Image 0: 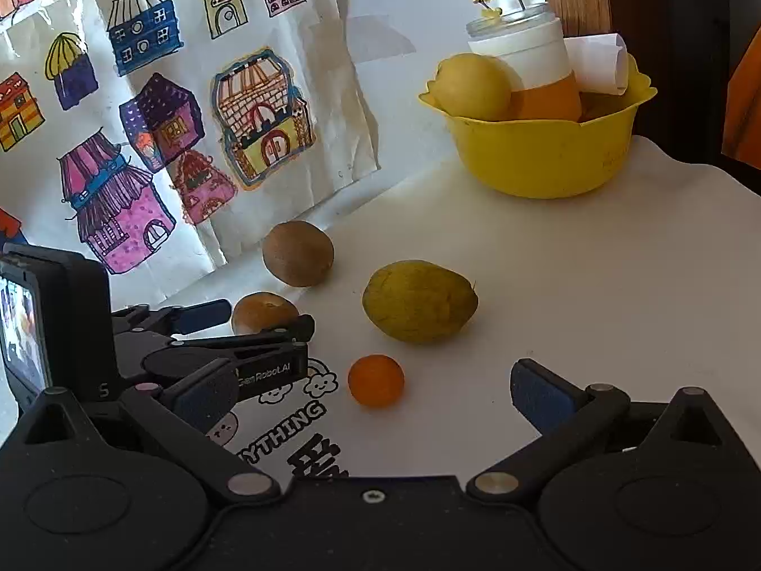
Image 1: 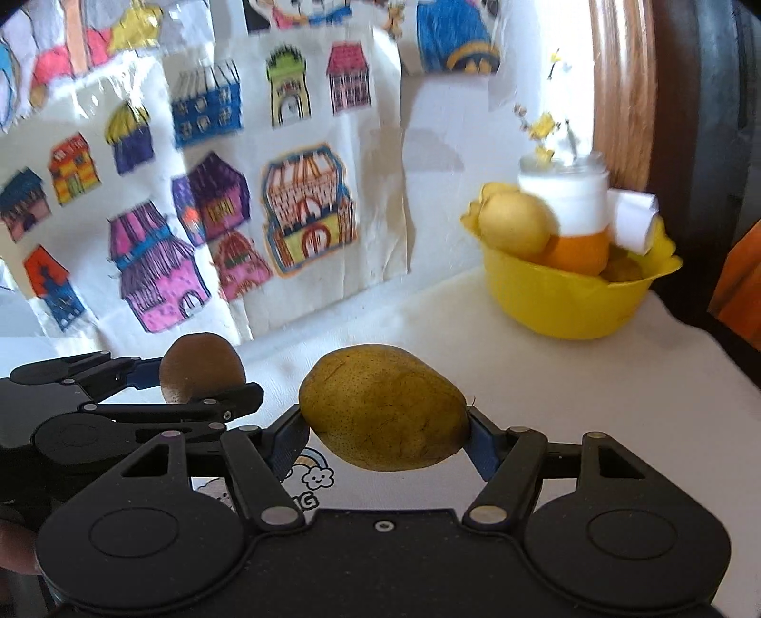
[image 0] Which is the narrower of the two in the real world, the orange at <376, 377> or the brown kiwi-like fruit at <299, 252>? The orange.
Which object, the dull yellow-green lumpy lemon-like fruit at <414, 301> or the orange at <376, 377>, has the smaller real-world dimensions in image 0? The orange.
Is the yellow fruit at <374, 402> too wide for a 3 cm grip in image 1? Yes.
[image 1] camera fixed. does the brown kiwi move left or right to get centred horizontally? Right.
